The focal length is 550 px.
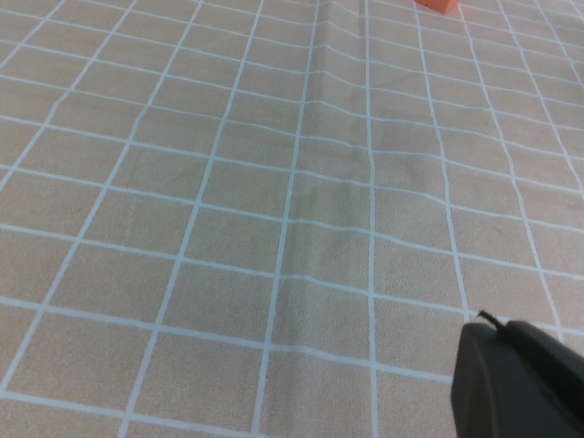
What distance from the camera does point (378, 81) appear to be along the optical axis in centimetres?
43.8

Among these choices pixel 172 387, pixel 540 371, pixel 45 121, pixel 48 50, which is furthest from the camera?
pixel 48 50

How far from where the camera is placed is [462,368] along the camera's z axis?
0.113m

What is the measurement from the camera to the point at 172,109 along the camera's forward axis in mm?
352

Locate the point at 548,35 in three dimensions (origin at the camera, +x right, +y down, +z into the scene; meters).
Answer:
(0.270, -0.193, 0.588)

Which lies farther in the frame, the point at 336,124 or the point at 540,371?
the point at 336,124

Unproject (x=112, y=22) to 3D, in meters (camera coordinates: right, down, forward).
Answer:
(-0.137, -0.150, 0.421)

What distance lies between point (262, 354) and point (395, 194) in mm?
146

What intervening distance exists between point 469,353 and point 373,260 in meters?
0.181

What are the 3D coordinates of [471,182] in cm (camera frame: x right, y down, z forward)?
(11.7, -2.3, 36.0)

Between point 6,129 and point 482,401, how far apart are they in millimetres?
296

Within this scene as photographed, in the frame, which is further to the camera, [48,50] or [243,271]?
[48,50]

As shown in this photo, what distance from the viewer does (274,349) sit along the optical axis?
237 mm

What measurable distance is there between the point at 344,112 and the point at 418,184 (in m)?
0.082

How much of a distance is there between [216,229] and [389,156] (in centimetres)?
13.9

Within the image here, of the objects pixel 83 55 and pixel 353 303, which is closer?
pixel 353 303

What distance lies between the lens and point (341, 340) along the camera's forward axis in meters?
0.247

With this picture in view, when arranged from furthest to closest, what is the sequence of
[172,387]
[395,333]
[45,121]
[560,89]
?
[560,89] → [45,121] → [395,333] → [172,387]

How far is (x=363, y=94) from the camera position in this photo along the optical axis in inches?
16.44

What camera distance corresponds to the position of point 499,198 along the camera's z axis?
355mm

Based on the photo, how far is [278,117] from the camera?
0.371 metres

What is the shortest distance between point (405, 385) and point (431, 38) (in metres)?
0.382

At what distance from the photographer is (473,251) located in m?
0.311
